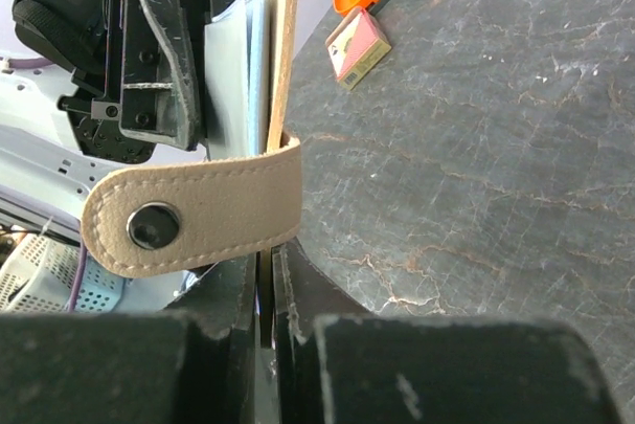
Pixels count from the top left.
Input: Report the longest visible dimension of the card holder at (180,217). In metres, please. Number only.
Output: 0.047
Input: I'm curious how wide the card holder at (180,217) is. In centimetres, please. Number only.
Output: 2.1
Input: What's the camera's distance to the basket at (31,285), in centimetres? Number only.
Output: 75.1
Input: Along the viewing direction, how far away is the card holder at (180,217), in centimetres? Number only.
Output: 8.8
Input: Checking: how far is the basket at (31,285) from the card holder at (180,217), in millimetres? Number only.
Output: 784
